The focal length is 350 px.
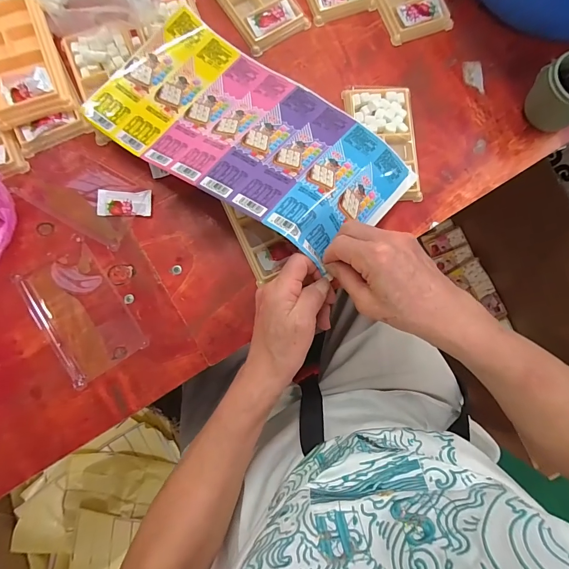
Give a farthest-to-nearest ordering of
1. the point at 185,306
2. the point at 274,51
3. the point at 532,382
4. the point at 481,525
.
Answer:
1. the point at 274,51
2. the point at 185,306
3. the point at 532,382
4. the point at 481,525

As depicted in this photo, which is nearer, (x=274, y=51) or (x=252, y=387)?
(x=252, y=387)

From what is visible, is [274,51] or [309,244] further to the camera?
[274,51]

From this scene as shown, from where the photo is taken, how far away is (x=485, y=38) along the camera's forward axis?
0.413m

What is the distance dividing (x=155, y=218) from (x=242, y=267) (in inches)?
4.37

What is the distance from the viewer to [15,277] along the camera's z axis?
376mm

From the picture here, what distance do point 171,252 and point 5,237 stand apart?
167mm

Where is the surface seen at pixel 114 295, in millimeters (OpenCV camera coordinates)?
(-179, 12, 375)

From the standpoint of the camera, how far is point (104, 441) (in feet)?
2.664

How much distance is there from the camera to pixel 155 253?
0.386 m

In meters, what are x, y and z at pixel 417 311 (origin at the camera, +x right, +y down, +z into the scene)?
(0.101, 0.021, 0.259)

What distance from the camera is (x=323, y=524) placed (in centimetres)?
22.6

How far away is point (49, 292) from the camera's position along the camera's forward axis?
38.4cm

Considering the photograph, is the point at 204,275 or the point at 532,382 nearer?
the point at 532,382

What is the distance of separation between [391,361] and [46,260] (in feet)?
1.436

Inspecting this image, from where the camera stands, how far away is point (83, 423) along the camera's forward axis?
36.5 cm

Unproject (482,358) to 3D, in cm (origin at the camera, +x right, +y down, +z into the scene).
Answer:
(15.1, 5.6, 25.9)

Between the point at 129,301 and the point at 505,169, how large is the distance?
44.9 cm

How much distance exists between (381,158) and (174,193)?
0.757 ft

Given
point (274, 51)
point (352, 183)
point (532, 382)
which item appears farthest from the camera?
point (274, 51)

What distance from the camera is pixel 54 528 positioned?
31.09 inches

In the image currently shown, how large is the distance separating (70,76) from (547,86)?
532 mm

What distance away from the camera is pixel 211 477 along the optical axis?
0.947 ft
